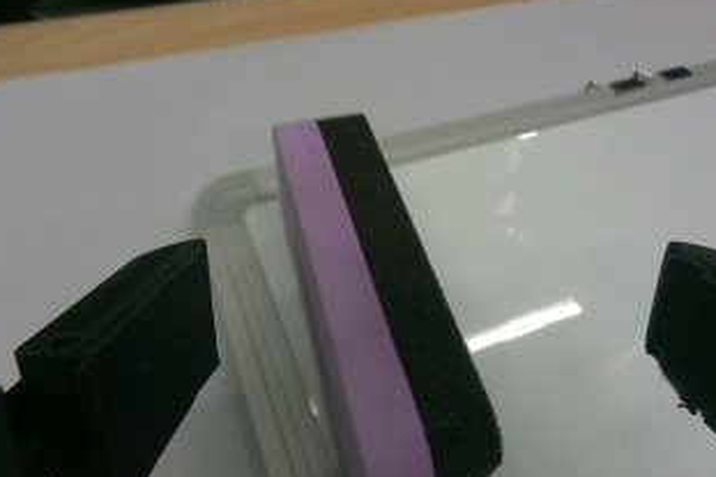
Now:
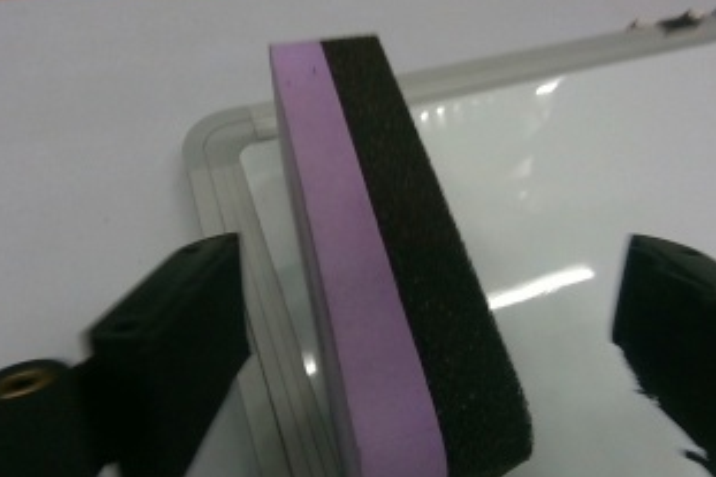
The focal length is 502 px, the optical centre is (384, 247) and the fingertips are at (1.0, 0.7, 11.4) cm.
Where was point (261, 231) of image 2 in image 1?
[265, 281]
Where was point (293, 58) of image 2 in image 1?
[294, 136]
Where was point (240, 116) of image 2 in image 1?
[243, 179]
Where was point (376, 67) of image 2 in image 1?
[364, 142]
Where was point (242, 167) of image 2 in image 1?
[247, 225]
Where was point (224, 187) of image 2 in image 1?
[232, 244]
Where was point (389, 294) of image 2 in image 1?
[381, 334]
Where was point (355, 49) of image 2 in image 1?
[346, 127]
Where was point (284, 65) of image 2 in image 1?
[286, 143]
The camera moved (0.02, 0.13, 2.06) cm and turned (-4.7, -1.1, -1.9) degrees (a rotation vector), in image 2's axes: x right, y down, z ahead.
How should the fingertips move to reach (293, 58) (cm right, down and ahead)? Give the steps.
Same point in image 1: (294, 136)
Lens distortion: small
Corrected for the turn = (294, 136) rotated by (4.7, 1.1, 1.9) degrees = (307, 90)
Shift in y = 90 - 58 = 32 px
Pixels from centre = 90 - 247 = -157 px
Depth = (focal length * move down - pixels from centre * move ahead) / shift = (502 * 0.13 - (-157) * 2.06) / 32 = (65.26 - (-323.42)) / 32 = 388.68 / 32 = 12.1 cm
Right of the camera = (x - centre x) * depth / focal length = (293 - 384) * 12.1 / 502 = -2.2 cm
Down from the camera = (y - centre y) * depth / focal length = (58 - 247) * 12.1 / 502 = -4.6 cm
Offset = (right, down, depth) - fingertips = (-2.2, -4.6, 12.1) - (1.0, 0.7, 11.4) = (-3.2, -5.3, 0.7) cm
Between the fingers? no
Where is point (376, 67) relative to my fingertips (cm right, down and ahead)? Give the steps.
Same point in image 1: (364, 142)
Lens distortion: small
Corrected for the turn = (364, 142) rotated by (4.7, 1.1, 1.9) degrees = (378, 98)
Shift in y = 98 - 67 = 31 px
Pixels from centre = 98 - 247 = -149 px
Depth = (focal length * move down - pixels from centre * move ahead) / shift = (502 * 0.13 - (-149) * 2.06) / 31 = (65.26 - (-306.94)) / 31 = 372.2 / 31 = 12.0 cm
Right of the camera = (x - centre x) * depth / focal length = (376 - 384) * 12.0 / 502 = -0.2 cm
Down from the camera = (y - centre y) * depth / focal length = (67 - 247) * 12.0 / 502 = -4.3 cm
Offset = (right, down, depth) - fingertips = (-0.2, -4.3, 12.0) - (1.0, 0.7, 11.4) = (-1.2, -5.0, 0.6) cm
Between the fingers? no
